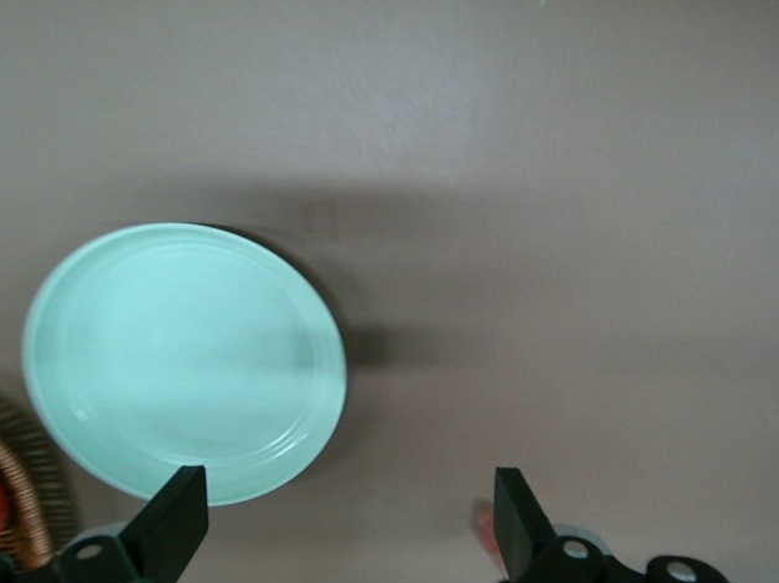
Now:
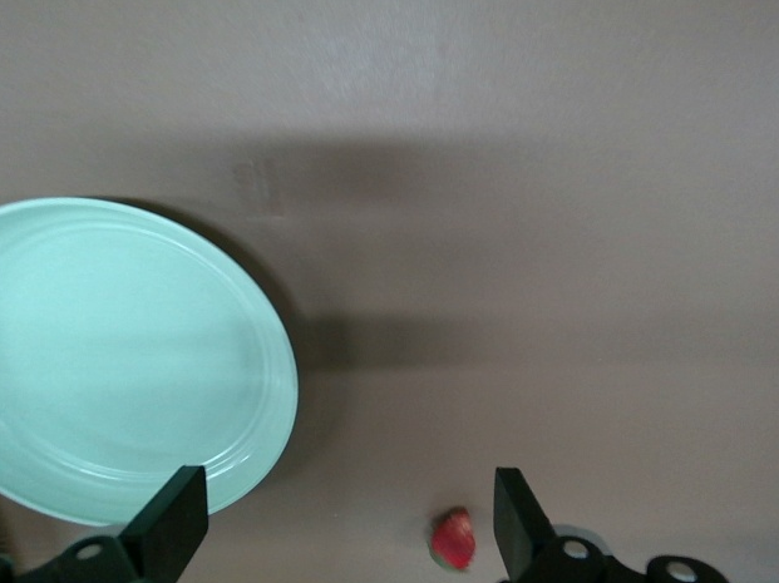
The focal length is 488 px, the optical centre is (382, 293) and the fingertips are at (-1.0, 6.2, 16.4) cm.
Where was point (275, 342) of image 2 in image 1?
[326, 345]
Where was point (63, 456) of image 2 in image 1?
[137, 442]
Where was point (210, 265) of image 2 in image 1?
[277, 281]
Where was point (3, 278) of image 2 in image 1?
[110, 288]
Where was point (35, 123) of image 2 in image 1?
[152, 165]
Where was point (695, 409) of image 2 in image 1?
[678, 418]
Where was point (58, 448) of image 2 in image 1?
[134, 434]
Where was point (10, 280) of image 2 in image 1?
[115, 289]
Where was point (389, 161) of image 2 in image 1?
[426, 205]
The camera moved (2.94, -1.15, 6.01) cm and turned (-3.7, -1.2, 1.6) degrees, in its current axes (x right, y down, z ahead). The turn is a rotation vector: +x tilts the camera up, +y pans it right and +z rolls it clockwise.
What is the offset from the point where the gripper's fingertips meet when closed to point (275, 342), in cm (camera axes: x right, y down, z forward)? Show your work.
In image 1: (326, 345)
Lens distortion: small
With the camera's turn undone = (326, 345) rotated by (3.7, 1.2, -1.6) degrees = (338, 315)
Parallax in x = 338 - 275 = 63 px
Pixels from centre = 338 - 382 = -44 px
Depth = (focal length * move right - pixels from centre * move ahead) / parallax = (488 * 2.94 - (-44) * 6.01) / 63 = (1434.72 - (-264.44)) / 63 = 1699.16 / 63 = 27.0 cm
Right of the camera = (x - centre x) * depth / focal length = (275 - 382) * 27.0 / 488 = -5.9 cm
Down from the camera = (y - centre y) * depth / focal length = (342 - 293) * 27.0 / 488 = 2.7 cm
Offset = (right, down, depth) - fingertips = (-5.9, 2.7, 27.0) - (-1.0, 6.2, 16.4) = (-4.9, -3.5, 10.6) cm
If I closed now, would that point be between the fingertips? no
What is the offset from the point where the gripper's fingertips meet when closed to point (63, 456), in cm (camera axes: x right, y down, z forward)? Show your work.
In image 1: (137, 442)
Lens distortion: small
With the camera's turn undone = (137, 442) rotated by (3.7, 1.2, -1.6) degrees = (158, 413)
Parallax in x = 158 - 63 = 95 px
Pixels from centre = 158 - 382 = -224 px
Depth = (focal length * move right - pixels from centre * move ahead) / parallax = (488 * 2.94 - (-224) * 6.01) / 95 = (1434.72 - (-1346.24)) / 95 = 2780.96 / 95 = 29.3 cm
Right of the camera ~ -19.4 cm
Down from the camera ~ 9.9 cm
Offset = (right, down, depth) - fingertips = (-19.4, 9.9, 29.3) - (-1.0, 6.2, 16.4) = (-18.4, 3.7, 12.9) cm
If I closed now, would that point be between the fingertips? no
